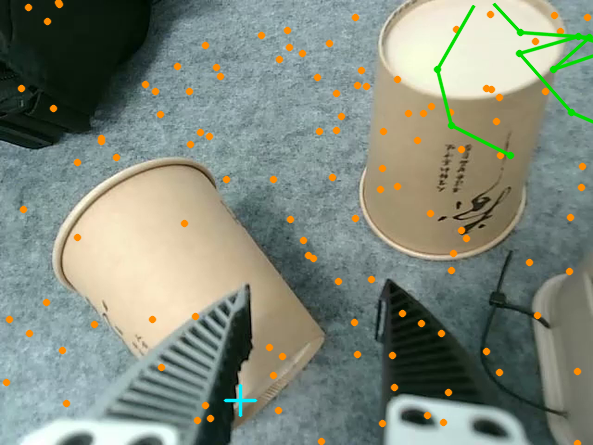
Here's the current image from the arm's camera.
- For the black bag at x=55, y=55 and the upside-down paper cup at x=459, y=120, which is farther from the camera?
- the black bag
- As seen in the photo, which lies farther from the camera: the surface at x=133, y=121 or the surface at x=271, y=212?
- the surface at x=133, y=121
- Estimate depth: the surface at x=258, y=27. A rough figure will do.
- 28 cm
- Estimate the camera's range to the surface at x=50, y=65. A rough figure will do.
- 25 cm
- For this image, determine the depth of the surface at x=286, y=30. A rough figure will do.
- 27 cm
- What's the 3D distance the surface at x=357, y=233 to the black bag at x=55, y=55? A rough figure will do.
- 21 cm
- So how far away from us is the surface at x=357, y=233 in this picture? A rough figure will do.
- 20 cm
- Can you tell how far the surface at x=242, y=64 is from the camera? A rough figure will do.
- 27 cm
